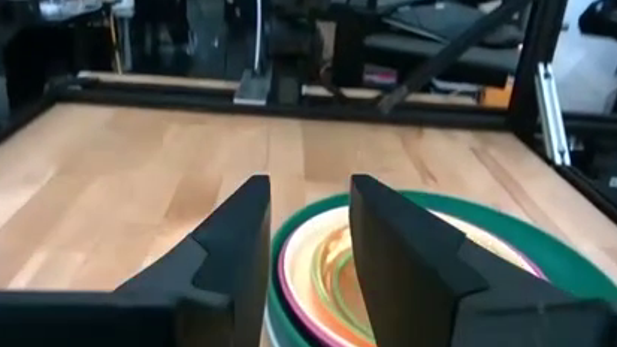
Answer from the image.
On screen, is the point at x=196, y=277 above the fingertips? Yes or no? No
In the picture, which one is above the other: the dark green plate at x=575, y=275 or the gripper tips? The gripper tips
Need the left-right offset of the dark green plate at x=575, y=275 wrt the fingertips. Right by 0.239 m
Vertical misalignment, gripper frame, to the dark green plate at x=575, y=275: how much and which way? Down by 0.199 m
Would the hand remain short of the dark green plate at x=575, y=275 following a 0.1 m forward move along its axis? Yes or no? Yes
